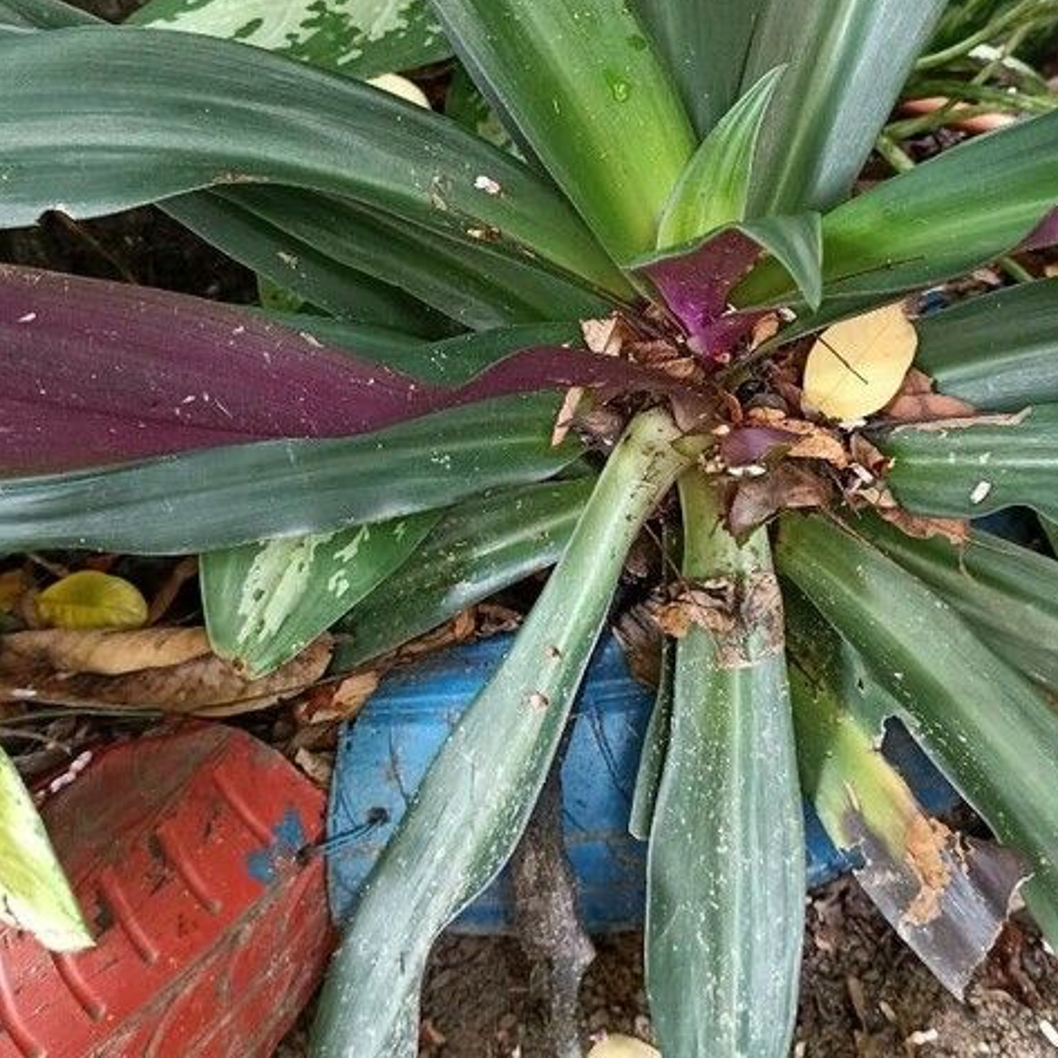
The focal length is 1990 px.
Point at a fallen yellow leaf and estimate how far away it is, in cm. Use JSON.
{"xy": [860, 365], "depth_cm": 71.7}
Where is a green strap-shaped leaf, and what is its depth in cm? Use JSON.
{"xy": [488, 766], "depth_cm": 67.7}
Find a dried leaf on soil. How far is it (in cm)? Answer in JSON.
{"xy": [139, 669], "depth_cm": 76.6}
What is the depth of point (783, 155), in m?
0.722
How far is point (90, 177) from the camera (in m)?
0.617
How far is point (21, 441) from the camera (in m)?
0.574
